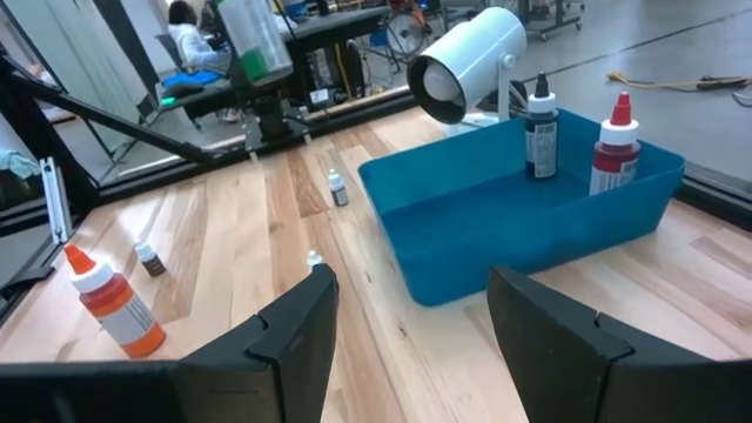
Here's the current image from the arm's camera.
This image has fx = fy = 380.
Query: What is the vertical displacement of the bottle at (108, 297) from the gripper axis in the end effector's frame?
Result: 120 mm down
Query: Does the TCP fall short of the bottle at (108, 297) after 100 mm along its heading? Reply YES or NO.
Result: YES
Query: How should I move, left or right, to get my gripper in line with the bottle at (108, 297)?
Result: left
